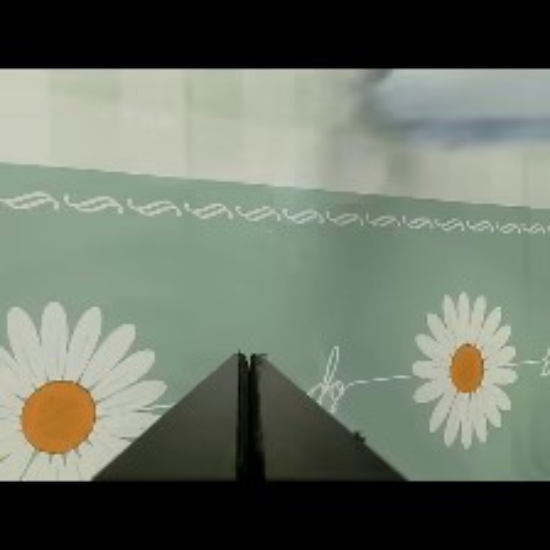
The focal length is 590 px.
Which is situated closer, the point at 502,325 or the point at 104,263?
the point at 104,263

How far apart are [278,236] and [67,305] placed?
14.2 centimetres

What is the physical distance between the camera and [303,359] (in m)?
0.390

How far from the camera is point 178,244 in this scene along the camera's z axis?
0.350m

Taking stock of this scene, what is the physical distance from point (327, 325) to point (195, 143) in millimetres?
149

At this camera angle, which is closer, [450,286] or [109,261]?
[109,261]

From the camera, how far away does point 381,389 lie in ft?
1.387

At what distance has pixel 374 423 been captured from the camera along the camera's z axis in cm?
41.8

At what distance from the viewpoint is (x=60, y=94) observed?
318mm

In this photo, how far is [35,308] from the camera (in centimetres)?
30.8

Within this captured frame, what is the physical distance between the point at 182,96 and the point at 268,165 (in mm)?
70

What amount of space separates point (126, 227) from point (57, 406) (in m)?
0.105

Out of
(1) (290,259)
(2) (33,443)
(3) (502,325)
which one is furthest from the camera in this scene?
(3) (502,325)

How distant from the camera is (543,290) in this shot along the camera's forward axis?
522mm

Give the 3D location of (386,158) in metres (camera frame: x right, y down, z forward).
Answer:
(0.096, -0.093, 0.435)

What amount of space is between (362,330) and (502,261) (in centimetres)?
16.3

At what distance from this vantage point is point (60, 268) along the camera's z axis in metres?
0.315

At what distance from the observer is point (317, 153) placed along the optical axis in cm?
40.4

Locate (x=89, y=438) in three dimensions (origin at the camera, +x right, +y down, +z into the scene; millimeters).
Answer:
(-90, 83, 319)

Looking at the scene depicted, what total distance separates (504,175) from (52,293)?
38.3 cm

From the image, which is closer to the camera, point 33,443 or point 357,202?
point 33,443

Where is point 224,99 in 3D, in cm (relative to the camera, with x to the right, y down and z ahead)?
(-2.0, -11.6, 36.8)

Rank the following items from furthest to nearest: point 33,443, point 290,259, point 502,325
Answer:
point 502,325
point 290,259
point 33,443
